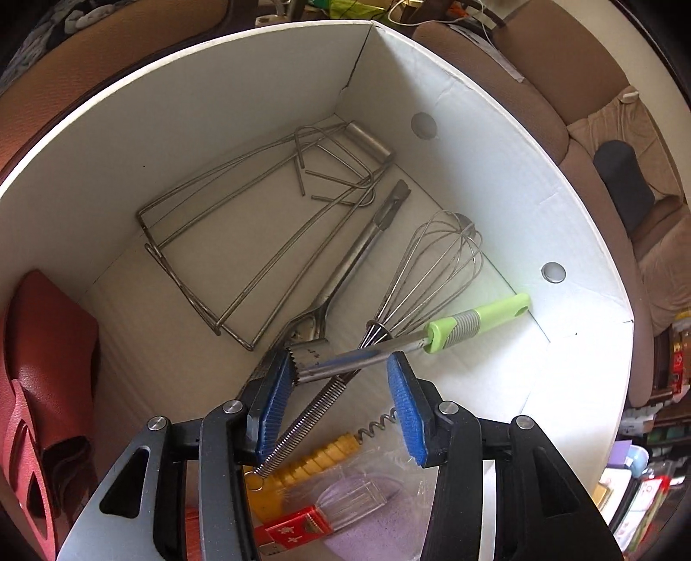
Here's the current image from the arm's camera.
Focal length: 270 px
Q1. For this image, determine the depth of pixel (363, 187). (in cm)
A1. 18.4 centimeters.

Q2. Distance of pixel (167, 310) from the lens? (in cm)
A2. 12.7 centimeters.

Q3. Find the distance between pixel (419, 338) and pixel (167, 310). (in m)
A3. 0.143 meters.

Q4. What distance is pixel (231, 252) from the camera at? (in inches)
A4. 5.8 inches.

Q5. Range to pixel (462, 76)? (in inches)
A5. 4.5 inches.

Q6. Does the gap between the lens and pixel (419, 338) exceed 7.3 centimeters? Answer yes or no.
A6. Yes.

